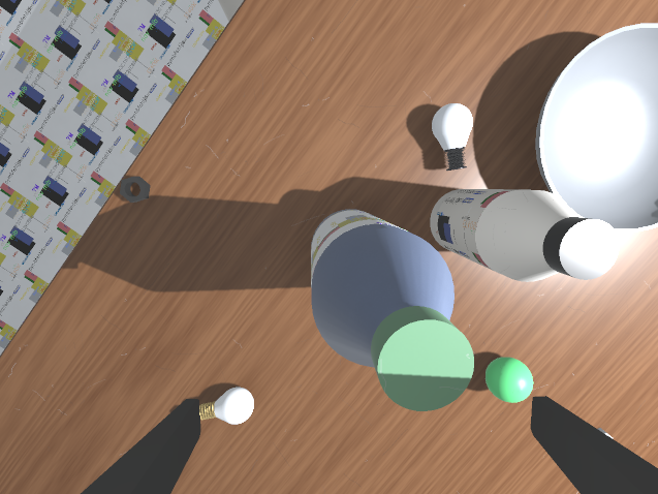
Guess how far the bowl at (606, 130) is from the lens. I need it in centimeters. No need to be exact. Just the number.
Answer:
32
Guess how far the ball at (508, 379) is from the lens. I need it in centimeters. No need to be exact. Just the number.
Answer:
32
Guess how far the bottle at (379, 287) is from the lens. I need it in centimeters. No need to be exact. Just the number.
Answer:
14
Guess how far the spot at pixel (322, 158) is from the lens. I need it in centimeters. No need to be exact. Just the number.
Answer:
32
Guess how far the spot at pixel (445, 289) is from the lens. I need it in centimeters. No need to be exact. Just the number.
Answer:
16
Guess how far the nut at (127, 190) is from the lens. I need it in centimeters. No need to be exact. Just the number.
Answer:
31
